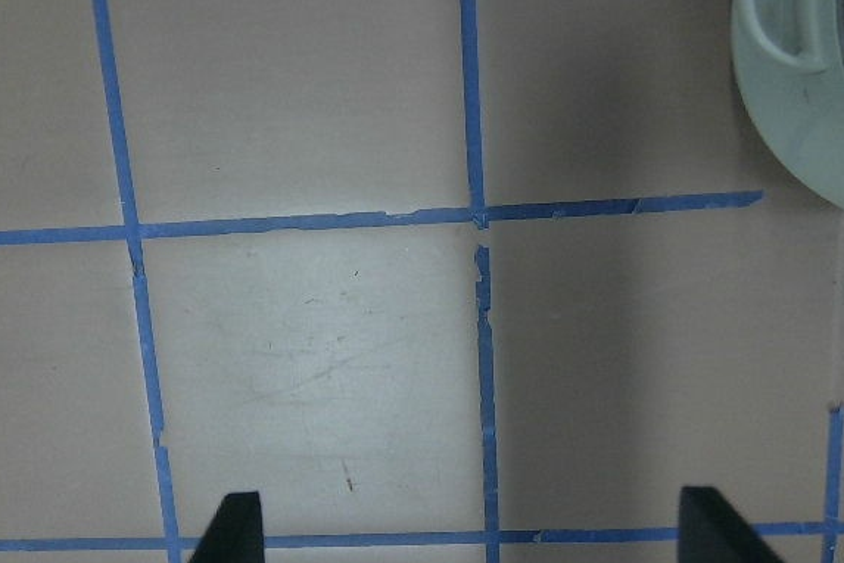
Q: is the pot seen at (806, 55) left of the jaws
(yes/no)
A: no
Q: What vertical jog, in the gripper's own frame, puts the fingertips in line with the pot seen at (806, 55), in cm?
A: up by 13.6cm
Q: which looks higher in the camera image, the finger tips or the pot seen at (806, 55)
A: the pot seen at (806, 55)
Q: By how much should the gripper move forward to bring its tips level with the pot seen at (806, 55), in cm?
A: approximately 17.1cm
